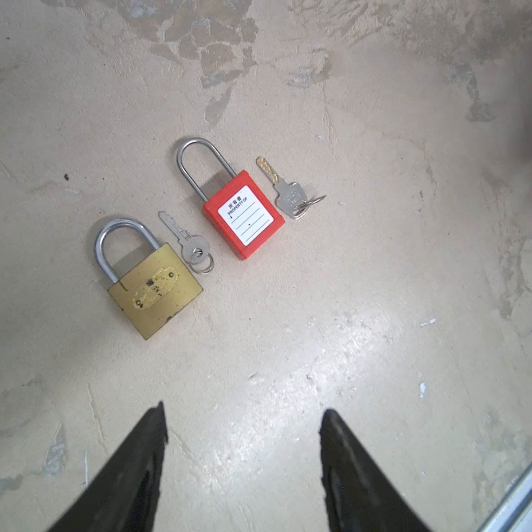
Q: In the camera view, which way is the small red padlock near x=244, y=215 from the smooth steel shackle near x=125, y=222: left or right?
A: right
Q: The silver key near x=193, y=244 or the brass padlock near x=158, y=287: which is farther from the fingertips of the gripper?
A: the silver key
